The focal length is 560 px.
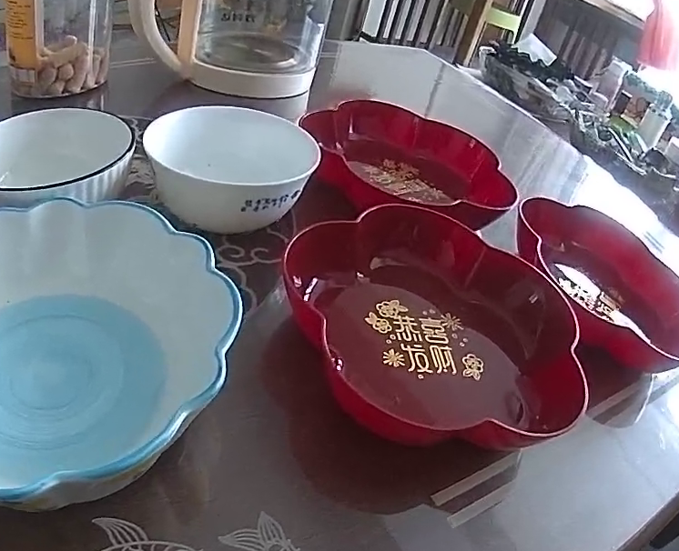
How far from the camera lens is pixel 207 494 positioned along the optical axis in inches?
8.84

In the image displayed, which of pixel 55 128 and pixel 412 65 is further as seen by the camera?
pixel 412 65

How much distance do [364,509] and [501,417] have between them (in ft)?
0.331

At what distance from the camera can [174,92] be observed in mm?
540

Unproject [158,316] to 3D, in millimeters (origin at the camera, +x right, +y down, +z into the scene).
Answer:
(-91, 19, 275)

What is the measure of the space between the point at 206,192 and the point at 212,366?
0.133 m

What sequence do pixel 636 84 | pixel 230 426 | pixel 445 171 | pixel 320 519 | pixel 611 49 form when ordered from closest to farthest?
pixel 320 519 < pixel 230 426 < pixel 445 171 < pixel 636 84 < pixel 611 49

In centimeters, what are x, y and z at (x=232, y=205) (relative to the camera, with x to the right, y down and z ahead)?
(-6.1, -4.2, 32.5)

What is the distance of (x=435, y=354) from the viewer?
0.318 metres

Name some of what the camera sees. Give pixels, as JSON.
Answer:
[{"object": "glass kettle", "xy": [244, 15]}]

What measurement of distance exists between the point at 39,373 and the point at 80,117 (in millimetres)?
196

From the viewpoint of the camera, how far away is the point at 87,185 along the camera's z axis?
28.7cm

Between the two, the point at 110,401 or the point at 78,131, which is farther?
the point at 78,131

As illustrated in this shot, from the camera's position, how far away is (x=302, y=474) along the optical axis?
0.245 meters

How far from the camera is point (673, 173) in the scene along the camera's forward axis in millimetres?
934

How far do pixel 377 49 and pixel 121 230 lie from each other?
65.9cm

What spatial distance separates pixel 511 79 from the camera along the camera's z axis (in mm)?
1007

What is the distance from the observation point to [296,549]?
215mm
